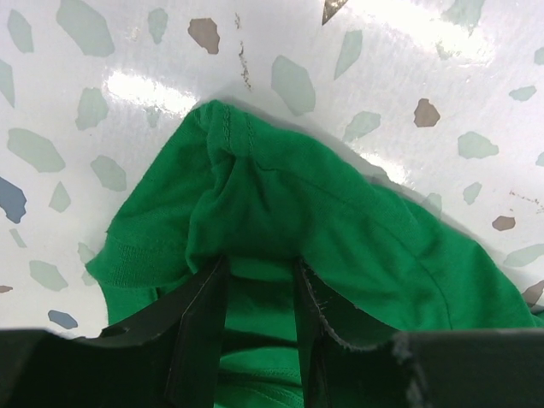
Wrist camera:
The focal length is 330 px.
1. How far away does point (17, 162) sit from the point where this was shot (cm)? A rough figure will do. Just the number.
13
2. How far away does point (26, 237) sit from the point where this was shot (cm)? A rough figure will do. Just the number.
15
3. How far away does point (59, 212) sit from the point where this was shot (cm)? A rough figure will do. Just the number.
14
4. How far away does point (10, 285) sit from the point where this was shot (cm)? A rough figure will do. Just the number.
16
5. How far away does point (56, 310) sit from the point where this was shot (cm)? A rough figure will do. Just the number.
17
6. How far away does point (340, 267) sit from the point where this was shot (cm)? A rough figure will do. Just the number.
15
